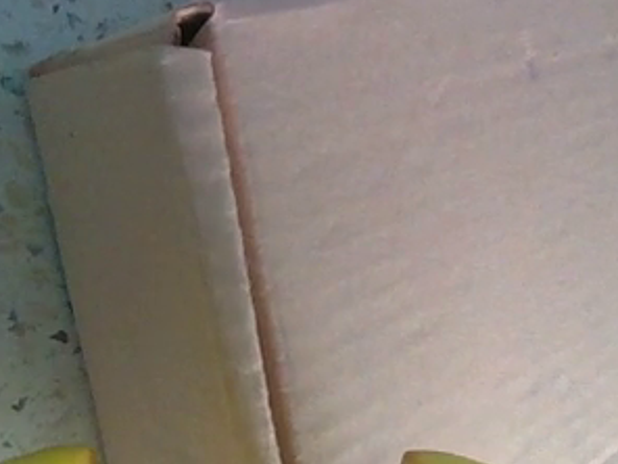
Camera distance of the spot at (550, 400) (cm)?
13.1 centimeters

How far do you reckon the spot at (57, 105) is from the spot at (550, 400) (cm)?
8.7 centimeters

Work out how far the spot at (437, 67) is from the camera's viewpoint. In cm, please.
11.1 centimeters

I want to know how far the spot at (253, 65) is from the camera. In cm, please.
9.0 centimeters

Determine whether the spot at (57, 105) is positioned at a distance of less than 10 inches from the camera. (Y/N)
Y

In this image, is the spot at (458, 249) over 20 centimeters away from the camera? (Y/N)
N

